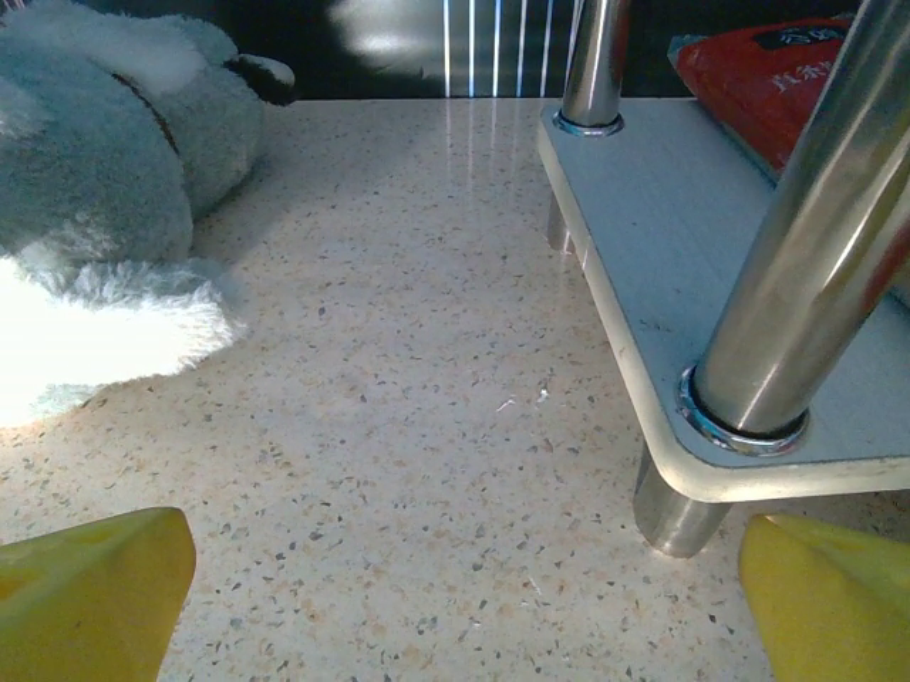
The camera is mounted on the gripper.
Estimate how much forward motion is left before the fingertips come level with the fluffy grey-and-white plush toy at (101, 213). [centimeters]
Answer:
10.9 centimetres
Which direction and how far sideways to align the fingertips with the fluffy grey-and-white plush toy at (101, 213) in centimeters?
Answer:
left: 11.9 centimetres
up or down in the picture so the gripper points at the fluffy grey-and-white plush toy at (101, 213)
Answer:
up
